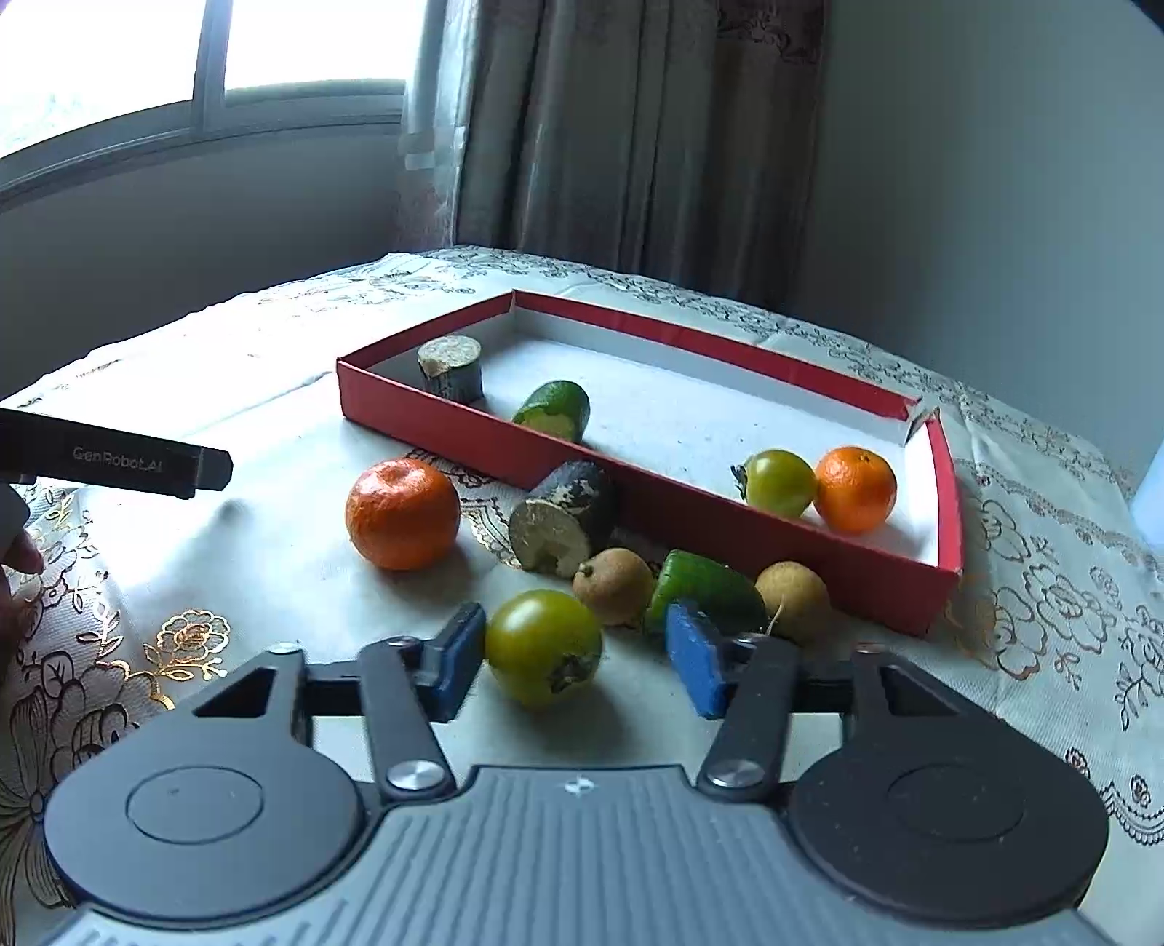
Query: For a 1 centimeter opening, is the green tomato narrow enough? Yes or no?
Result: no
